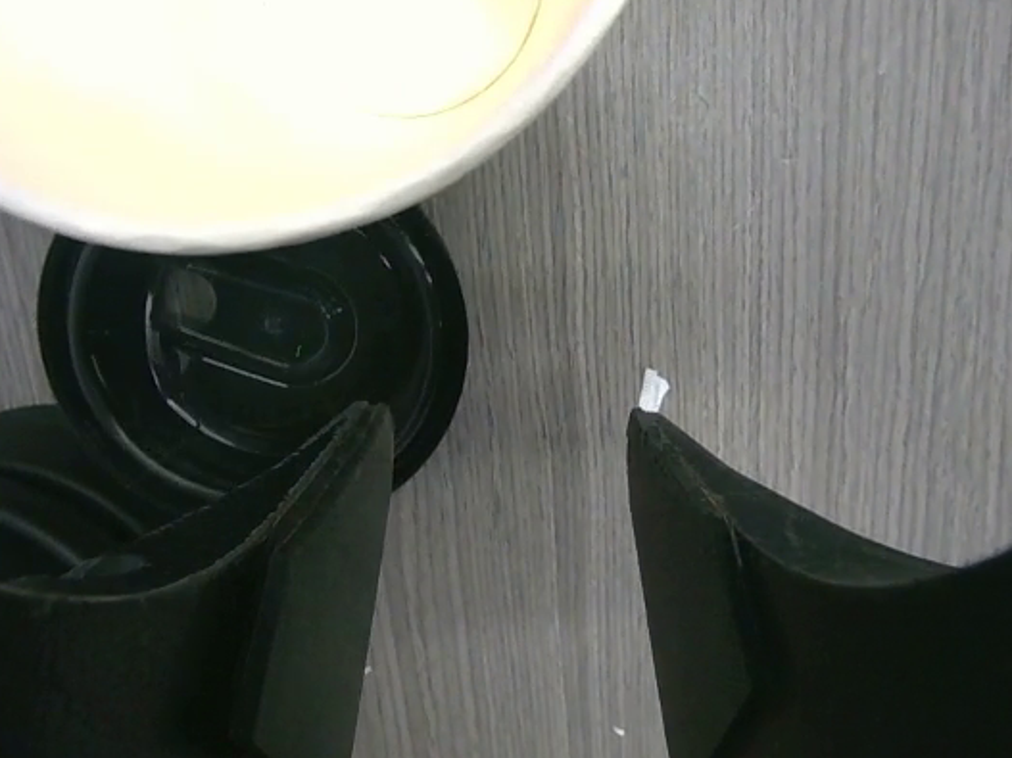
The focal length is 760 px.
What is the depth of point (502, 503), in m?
0.193
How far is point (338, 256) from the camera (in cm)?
16.9
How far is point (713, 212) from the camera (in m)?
0.174
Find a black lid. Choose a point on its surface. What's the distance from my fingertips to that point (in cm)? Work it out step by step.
Where the fingertips would meet: at (509, 424), depth ≈ 14.9 cm
Black lid: at (198, 365), depth ≈ 17.6 cm
Forward = object depth - fingertip depth = 17.6 - 14.9 = 2.7 cm
Right of the fingertips ≈ -7.3 cm
Down from the fingertips ≈ -1.0 cm
Distance = √(forward² + right² + down²) = √(2.7² + (-7.3)² + (-1.0)²) = 7.8 cm
